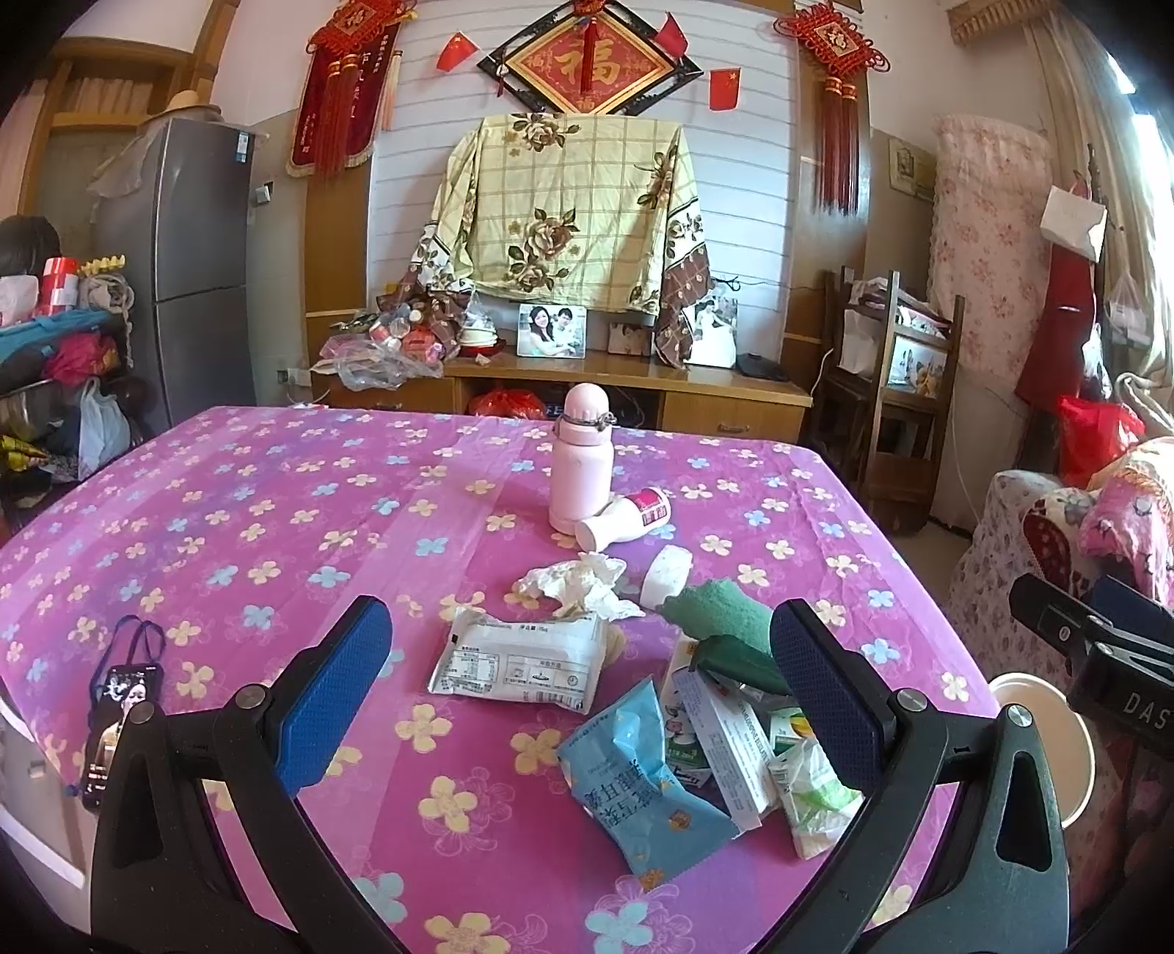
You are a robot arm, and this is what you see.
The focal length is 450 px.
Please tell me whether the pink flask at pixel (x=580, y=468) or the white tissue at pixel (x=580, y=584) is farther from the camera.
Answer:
pink flask
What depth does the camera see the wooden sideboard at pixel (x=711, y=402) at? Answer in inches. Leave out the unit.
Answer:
58.1
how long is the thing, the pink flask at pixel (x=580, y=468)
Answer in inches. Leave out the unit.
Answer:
5.9
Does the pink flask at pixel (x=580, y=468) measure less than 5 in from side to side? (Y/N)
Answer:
Y
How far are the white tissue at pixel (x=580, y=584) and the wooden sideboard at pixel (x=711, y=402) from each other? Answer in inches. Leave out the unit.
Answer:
48.1
